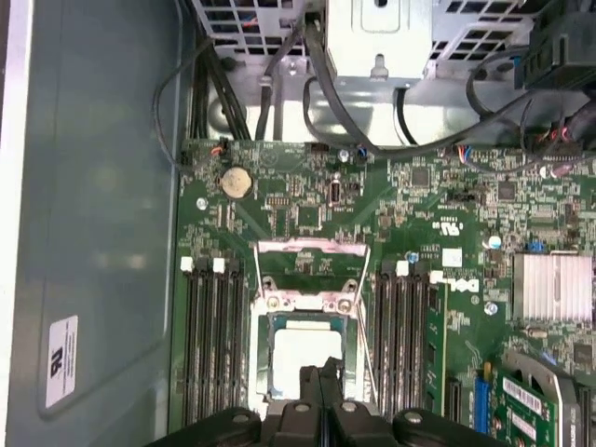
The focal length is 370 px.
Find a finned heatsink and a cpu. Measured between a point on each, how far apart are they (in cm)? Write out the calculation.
Finned heatsink: pixel (551, 288), depth ≈ 23.5 cm
Cpu: pixel (300, 347), depth ≈ 23.7 cm
Gap across the image ≈ 16.7 cm
Depth gap = 23.7 − 23.5 = 0.2 cm
Distance = √(gap across the image² + depth gap²) = √(16.7² + 0.2²) = 16.7 cm
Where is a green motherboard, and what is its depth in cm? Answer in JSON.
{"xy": [447, 206], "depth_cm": 24.7}
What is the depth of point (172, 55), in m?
0.237
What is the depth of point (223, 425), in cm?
9.6
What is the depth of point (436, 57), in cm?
25.4
